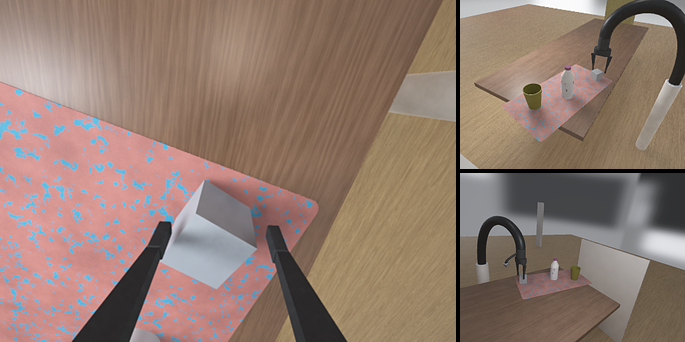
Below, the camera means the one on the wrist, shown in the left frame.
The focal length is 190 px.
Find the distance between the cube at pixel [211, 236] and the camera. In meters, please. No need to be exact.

0.13 meters

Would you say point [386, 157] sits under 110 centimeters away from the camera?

yes

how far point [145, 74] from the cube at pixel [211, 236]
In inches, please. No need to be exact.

5 inches

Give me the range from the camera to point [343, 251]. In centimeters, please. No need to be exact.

106 centimeters

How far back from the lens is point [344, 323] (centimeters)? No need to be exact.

130 centimeters

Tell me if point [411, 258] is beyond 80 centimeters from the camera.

yes

